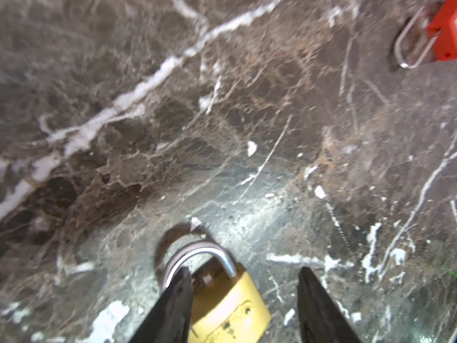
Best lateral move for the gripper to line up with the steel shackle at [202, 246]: left.
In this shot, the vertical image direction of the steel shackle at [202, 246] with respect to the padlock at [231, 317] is up.
